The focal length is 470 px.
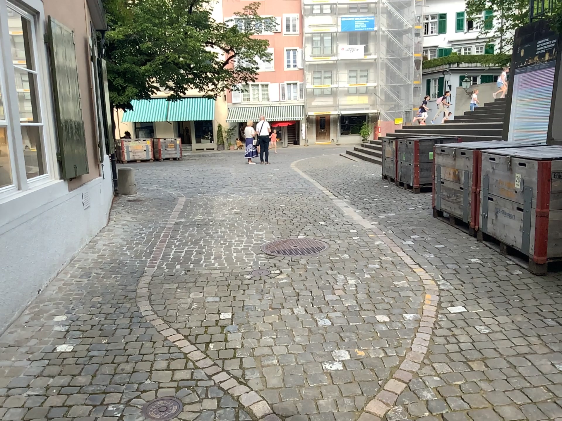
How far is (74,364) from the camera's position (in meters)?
2.67

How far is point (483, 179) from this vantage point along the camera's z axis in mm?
4699

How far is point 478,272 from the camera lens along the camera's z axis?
13.1ft

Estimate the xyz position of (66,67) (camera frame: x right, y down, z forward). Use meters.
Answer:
(-2.08, -1.42, 4.62)

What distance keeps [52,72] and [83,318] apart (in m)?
2.39

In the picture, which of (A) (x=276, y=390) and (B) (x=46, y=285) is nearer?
(A) (x=276, y=390)

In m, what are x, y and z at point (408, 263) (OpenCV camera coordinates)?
(1.23, 0.49, 4.32)

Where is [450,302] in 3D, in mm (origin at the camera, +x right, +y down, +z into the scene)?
(1266, 670, 3395)

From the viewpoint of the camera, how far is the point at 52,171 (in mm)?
4355

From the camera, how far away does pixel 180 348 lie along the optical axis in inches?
113

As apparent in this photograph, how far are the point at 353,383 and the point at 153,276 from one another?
2303mm

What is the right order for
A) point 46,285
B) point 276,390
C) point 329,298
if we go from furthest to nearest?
point 46,285, point 329,298, point 276,390

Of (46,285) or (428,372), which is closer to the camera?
(428,372)

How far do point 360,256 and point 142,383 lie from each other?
2632mm

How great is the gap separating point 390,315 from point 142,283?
2.09 metres

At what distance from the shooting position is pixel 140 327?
3164 millimetres

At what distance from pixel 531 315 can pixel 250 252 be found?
8.63 ft

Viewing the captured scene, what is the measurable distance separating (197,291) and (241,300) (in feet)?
1.39

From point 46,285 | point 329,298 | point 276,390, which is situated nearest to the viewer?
point 276,390

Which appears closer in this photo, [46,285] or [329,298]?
[329,298]

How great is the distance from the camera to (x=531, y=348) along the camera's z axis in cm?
269

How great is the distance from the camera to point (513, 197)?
4051mm

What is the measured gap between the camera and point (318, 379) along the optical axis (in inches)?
97.8
